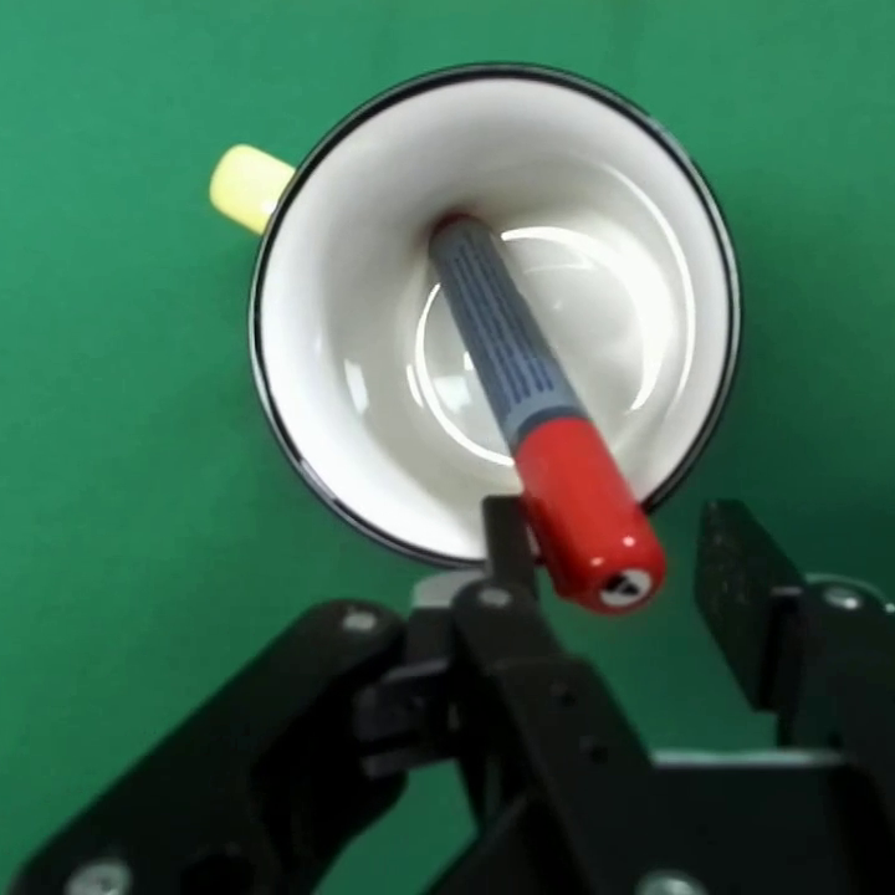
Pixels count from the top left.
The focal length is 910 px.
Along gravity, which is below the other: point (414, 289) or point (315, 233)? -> Point (414, 289) is lower.
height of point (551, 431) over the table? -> It's 4.1 inches up.
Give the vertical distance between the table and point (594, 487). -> It's 4.6 inches up.
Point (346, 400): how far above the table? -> It's 3.1 inches up.
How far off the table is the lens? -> The camera is at 10.6 inches.
